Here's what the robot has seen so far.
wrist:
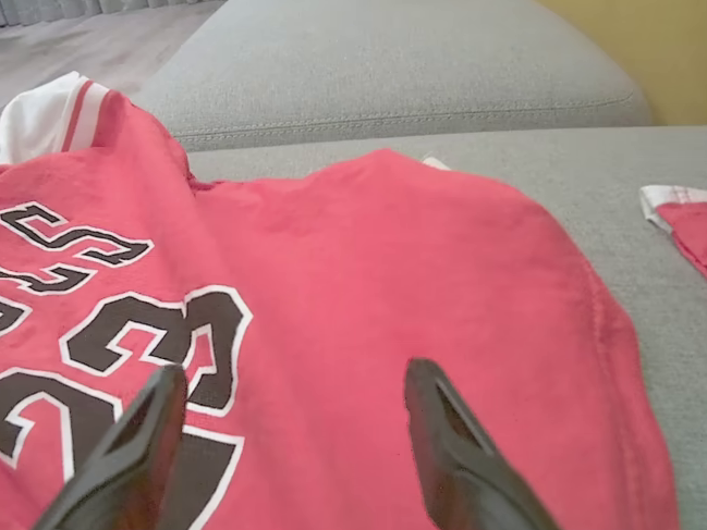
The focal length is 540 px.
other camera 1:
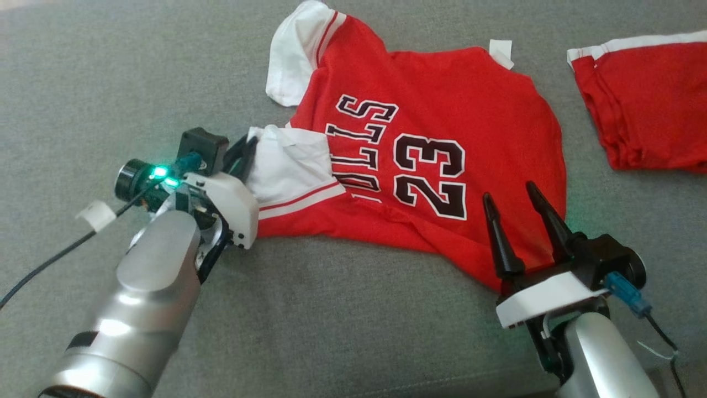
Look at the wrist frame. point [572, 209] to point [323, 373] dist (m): 0.16
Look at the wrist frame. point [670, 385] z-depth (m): 0.17
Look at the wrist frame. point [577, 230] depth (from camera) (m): 0.25
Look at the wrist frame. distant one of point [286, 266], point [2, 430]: point [286, 266]
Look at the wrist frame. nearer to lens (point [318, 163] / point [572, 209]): point [572, 209]
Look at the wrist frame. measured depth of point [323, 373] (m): 0.16
